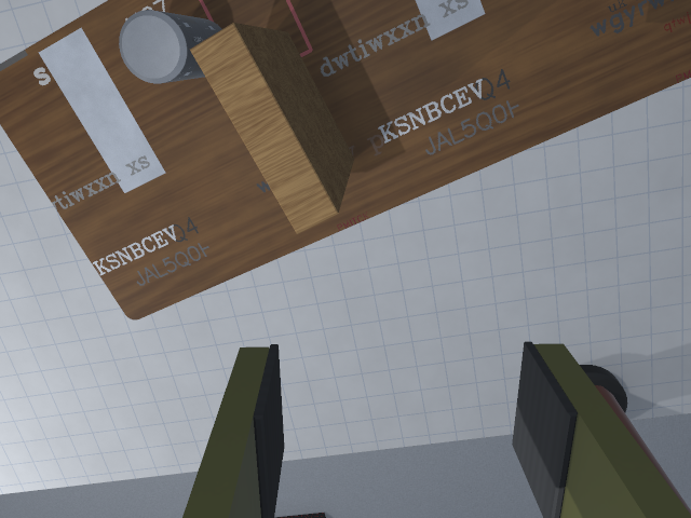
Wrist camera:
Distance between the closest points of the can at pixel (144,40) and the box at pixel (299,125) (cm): 2.8cm
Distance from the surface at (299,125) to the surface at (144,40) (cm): 14.3cm
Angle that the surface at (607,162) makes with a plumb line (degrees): 90°
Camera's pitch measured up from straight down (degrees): 21°
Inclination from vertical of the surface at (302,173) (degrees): 90°
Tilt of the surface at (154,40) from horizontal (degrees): 0°
